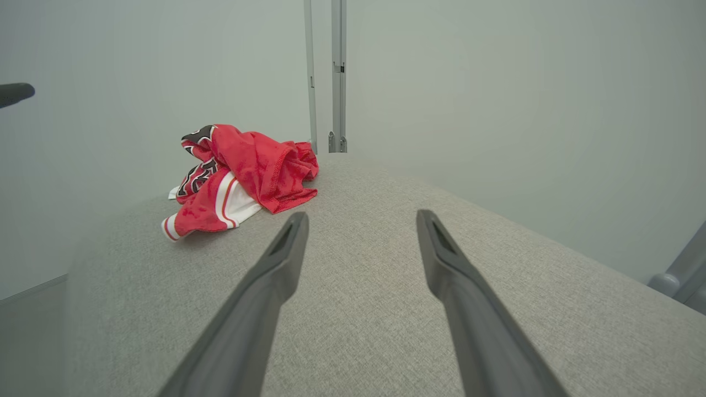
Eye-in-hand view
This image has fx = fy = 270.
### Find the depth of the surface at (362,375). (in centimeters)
18.9 centimeters

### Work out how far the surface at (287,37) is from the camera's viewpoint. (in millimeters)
808 millimeters

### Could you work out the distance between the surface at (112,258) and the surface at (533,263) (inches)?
18.8 inches

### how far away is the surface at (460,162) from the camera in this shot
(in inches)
28.8 inches

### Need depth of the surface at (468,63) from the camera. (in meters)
0.639 meters

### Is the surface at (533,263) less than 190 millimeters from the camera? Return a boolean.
false

